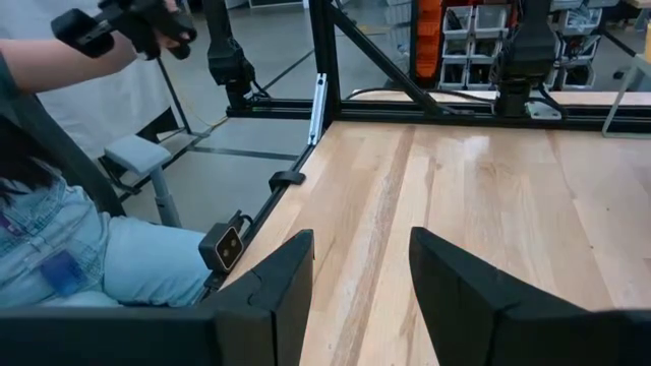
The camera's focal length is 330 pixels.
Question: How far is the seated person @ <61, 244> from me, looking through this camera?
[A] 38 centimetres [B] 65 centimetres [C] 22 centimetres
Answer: [B] 65 centimetres

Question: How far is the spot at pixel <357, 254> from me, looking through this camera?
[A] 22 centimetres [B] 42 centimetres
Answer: [B] 42 centimetres

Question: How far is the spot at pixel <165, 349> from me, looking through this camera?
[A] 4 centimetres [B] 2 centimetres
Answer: [A] 4 centimetres

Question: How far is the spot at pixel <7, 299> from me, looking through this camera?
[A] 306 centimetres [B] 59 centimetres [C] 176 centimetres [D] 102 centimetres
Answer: [B] 59 centimetres

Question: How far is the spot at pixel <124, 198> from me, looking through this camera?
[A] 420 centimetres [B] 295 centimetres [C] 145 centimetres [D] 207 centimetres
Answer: [D] 207 centimetres

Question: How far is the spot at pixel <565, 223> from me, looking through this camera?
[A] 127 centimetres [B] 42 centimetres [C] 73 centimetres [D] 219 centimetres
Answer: [B] 42 centimetres

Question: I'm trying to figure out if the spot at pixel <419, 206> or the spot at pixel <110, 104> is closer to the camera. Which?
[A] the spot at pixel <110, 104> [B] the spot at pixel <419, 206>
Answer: [B] the spot at pixel <419, 206>

